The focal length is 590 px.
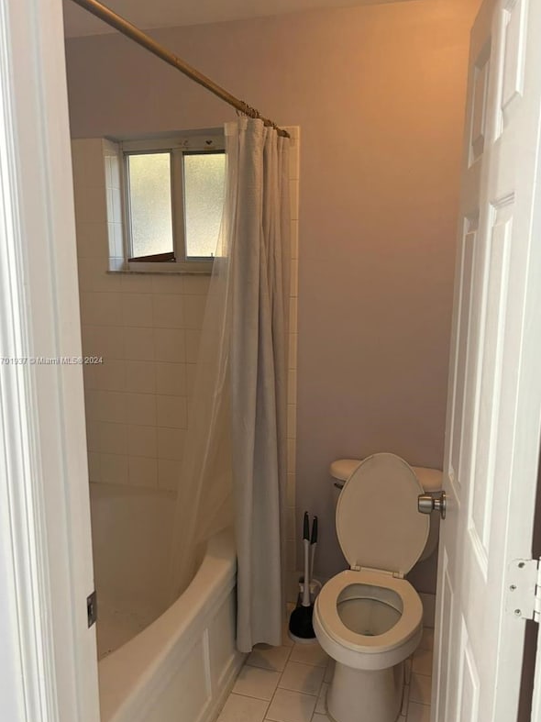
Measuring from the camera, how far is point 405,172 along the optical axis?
7.22 ft

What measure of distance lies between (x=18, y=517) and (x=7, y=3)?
0.69m

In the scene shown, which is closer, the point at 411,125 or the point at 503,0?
the point at 503,0

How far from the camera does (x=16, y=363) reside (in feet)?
2.65

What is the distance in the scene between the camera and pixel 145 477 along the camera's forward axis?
2.73m

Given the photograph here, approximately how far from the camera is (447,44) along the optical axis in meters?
2.08

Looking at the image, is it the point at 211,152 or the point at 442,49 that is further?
the point at 211,152

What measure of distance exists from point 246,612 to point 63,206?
169 cm

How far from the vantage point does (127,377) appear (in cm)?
267

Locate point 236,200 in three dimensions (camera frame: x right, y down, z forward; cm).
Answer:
(-11, -52, 191)

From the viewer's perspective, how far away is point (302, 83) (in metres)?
2.24

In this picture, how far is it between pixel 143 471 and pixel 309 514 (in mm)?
798

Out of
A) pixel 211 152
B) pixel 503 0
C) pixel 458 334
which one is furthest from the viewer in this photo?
pixel 211 152

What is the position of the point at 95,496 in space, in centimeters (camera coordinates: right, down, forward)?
(-80, 62, 268)

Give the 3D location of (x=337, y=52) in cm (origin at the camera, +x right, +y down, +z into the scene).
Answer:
(25, -115, 218)

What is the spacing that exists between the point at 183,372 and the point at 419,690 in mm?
1543

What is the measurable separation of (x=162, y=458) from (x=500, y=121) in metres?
2.11

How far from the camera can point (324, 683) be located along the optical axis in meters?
2.15

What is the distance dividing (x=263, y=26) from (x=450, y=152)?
86 centimetres

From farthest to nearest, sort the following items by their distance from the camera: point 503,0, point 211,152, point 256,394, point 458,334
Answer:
point 211,152, point 256,394, point 458,334, point 503,0

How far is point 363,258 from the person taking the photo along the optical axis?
7.54ft

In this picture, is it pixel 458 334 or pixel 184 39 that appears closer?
pixel 458 334

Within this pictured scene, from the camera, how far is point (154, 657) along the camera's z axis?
158 centimetres
